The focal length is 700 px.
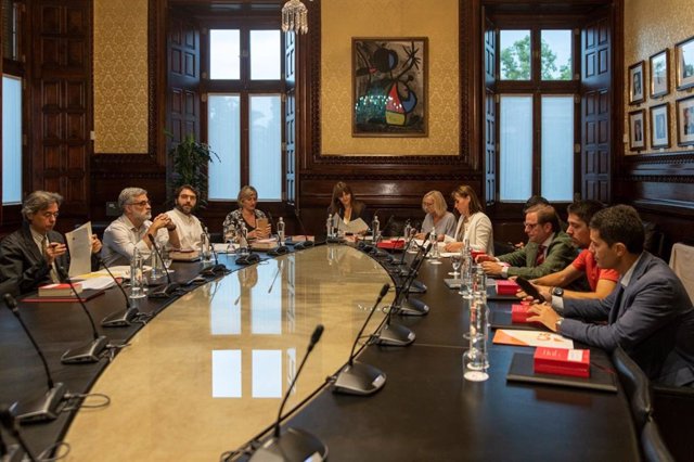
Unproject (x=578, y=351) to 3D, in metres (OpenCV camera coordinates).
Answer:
(0.74, 0.39, 2.25)

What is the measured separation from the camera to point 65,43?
8383 millimetres

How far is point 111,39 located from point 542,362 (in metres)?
7.91

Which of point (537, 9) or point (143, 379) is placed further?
point (537, 9)

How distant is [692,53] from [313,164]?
4.36 meters

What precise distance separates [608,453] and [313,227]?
7346 mm

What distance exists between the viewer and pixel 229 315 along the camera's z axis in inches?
128

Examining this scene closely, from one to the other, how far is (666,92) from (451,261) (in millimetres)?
3655

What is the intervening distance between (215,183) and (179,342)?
696cm

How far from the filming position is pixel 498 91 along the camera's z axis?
9320 millimetres

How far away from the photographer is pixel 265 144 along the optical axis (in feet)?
31.3

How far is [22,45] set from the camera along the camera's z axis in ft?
26.6

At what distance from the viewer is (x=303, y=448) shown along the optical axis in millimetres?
1538

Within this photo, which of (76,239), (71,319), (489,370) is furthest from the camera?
(76,239)

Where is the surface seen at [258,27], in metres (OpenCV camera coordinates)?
(-1.20, -2.76, 9.52)

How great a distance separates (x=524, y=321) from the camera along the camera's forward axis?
2914 millimetres

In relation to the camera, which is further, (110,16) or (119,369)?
(110,16)

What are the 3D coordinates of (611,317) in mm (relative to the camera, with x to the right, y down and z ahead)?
(1119, 365, 2973)

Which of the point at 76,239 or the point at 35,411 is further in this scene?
the point at 76,239

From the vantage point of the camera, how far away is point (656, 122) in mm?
7539

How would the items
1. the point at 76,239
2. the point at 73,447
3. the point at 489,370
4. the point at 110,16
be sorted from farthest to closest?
the point at 110,16
the point at 76,239
the point at 489,370
the point at 73,447

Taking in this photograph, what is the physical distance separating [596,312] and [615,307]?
26 centimetres

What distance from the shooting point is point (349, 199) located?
24.4 ft
